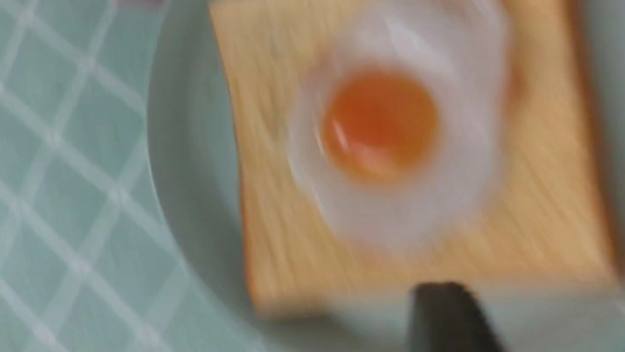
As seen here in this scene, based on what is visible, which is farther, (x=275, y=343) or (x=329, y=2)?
(x=275, y=343)

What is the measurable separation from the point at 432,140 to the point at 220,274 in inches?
3.84

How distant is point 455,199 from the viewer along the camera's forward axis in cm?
22.9

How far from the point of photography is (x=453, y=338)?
9.8 centimetres

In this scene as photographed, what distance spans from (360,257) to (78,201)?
0.151m

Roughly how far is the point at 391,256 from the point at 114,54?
6.16 inches

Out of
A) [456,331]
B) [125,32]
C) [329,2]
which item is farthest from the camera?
[125,32]

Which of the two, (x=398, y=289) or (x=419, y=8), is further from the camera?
(x=398, y=289)

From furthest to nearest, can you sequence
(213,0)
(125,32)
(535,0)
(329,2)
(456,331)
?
(125,32)
(213,0)
(329,2)
(535,0)
(456,331)

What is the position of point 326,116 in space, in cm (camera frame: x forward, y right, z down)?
(24.7, 0.4, -1.9)

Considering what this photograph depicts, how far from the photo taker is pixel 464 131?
22.6cm

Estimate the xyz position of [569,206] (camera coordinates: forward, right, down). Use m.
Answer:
(0.214, 0.066, 0.008)

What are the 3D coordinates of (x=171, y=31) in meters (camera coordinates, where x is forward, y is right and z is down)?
(0.289, -0.052, -0.054)

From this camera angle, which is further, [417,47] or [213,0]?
[213,0]

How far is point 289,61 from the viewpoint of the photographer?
0.255 metres

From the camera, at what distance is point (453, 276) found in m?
0.232

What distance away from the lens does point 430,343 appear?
98 millimetres

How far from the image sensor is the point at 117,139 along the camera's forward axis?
327mm

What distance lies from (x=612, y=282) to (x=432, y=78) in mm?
71

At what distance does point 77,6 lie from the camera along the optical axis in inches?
13.25

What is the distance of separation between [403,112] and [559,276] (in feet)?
0.201

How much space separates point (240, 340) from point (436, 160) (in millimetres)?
113

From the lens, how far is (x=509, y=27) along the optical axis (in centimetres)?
21.8
